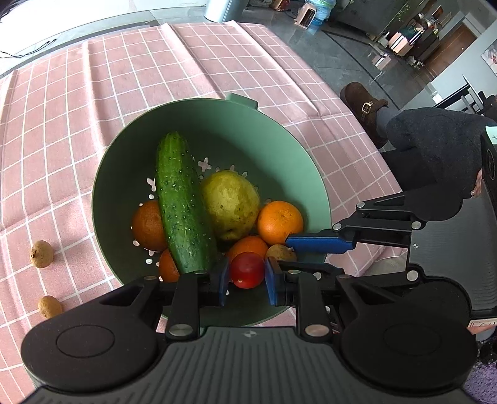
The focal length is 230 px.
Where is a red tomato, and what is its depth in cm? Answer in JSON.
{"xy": [247, 265], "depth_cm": 14.7}
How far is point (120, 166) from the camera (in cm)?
16.9
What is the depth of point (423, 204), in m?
0.131
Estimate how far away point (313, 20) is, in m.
1.586
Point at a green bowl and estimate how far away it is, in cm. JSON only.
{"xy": [228, 132], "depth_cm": 23.3}
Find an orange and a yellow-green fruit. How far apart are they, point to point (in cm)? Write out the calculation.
Orange: pixel (280, 219), depth ≈ 20.3 cm
Yellow-green fruit: pixel (232, 199), depth ≈ 19.2 cm
Difference in the image plane ≈ 4.5 cm
Depth difference = 20.3 - 19.2 = 1.1 cm
Total distance = √(difference in the image plane² + depth difference²) = √(4.5² + 1.1²) = 4.6 cm
